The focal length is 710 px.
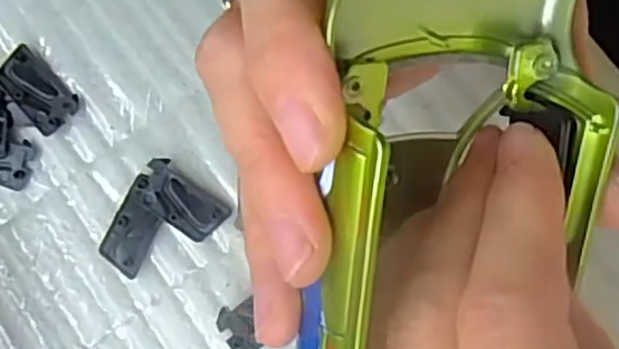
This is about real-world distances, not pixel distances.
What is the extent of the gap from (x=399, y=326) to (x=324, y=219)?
0.91 inches

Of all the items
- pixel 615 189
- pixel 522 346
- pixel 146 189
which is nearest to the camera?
pixel 522 346

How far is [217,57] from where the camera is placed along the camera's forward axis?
5.10 inches

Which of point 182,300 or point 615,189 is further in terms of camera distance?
point 182,300

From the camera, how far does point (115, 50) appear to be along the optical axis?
0.856 ft

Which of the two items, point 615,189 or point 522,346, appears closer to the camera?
point 522,346

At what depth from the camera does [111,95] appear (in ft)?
0.852

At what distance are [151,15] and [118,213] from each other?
0.075 m

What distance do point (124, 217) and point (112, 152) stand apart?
0.024 metres

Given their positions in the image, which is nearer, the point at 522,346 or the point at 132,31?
the point at 522,346

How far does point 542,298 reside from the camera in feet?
0.362

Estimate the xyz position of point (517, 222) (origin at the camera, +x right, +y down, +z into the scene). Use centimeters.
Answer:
(3.4, 0.8, 11.9)

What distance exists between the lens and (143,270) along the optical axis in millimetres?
254

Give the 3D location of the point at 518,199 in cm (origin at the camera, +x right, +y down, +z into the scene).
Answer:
(3.6, 0.4, 12.3)

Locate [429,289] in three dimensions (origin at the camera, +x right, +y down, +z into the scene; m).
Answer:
(0.020, 0.019, 0.124)

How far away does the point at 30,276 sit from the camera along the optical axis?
10.05 inches

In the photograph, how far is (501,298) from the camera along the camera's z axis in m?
0.111

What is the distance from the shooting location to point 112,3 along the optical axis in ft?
0.863

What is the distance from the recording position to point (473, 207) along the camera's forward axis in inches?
5.19

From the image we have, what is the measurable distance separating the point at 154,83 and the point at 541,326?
186 mm

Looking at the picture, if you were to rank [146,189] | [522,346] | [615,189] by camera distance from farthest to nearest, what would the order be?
[146,189]
[615,189]
[522,346]
